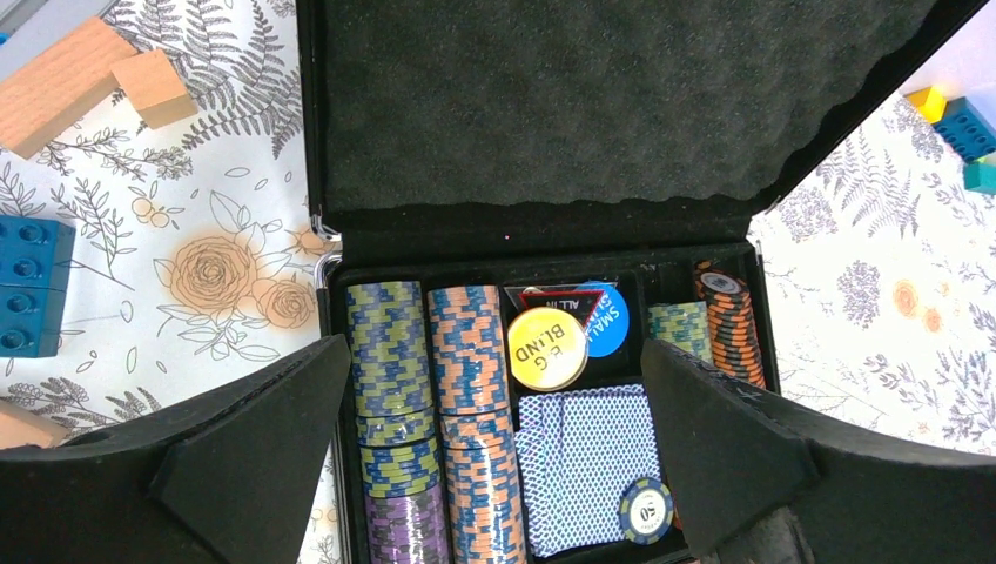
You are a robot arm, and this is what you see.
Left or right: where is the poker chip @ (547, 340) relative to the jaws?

right

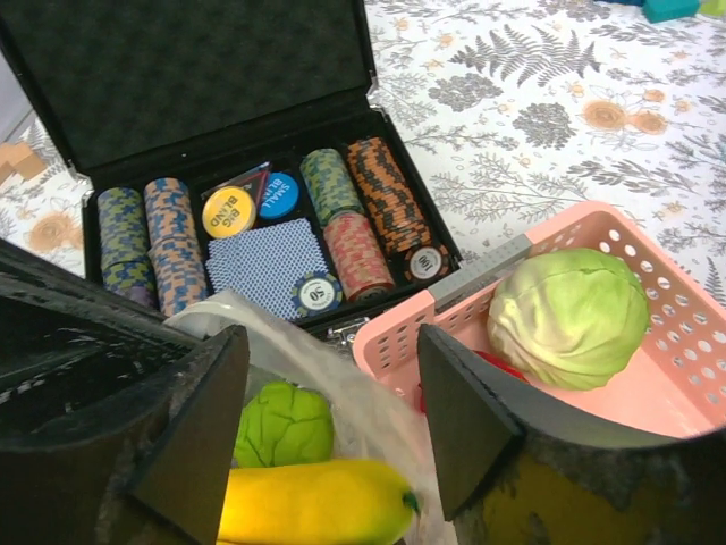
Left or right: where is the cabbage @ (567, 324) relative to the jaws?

right

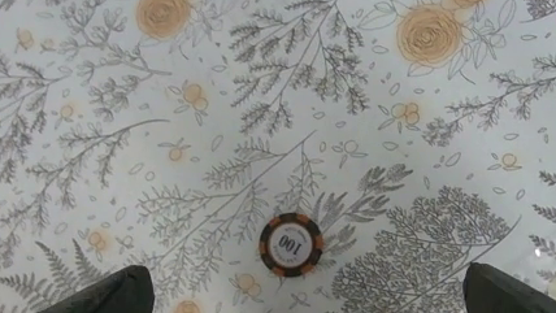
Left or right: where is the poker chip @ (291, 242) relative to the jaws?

left

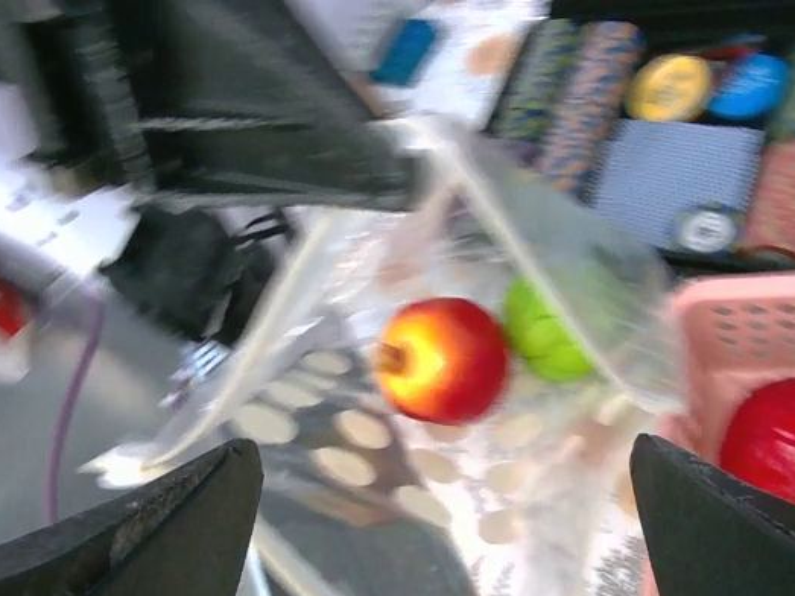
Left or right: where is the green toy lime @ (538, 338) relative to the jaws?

right

